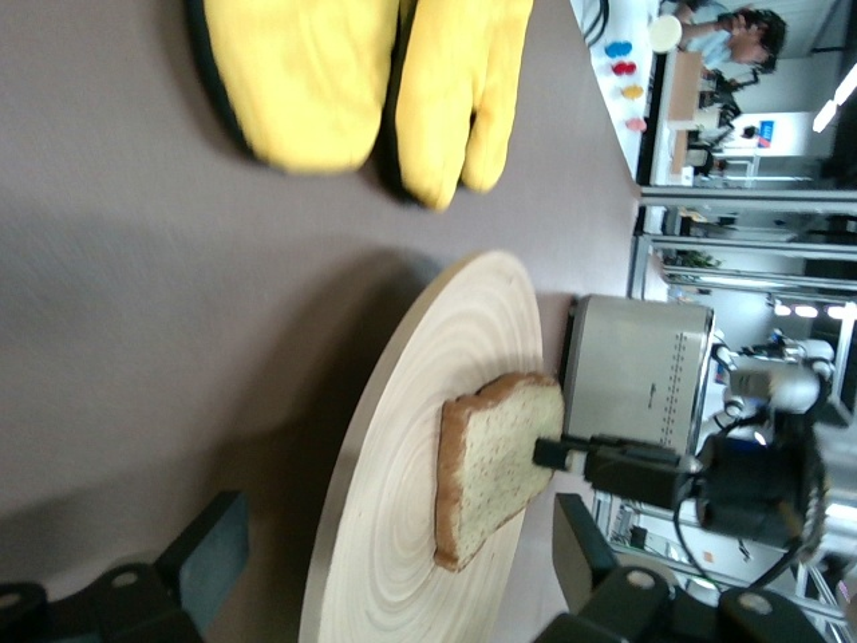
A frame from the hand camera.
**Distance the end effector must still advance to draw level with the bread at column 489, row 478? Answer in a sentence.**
Along where the gripper points, the separation between its tips and the bread at column 489, row 478 is 17.0 cm.

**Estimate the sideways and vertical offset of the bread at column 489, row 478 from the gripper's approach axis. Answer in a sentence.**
In the gripper's frame, pointing the fingers straight at the bread at column 489, row 478 calls for a shift of 4.7 cm to the right and 5.2 cm down.

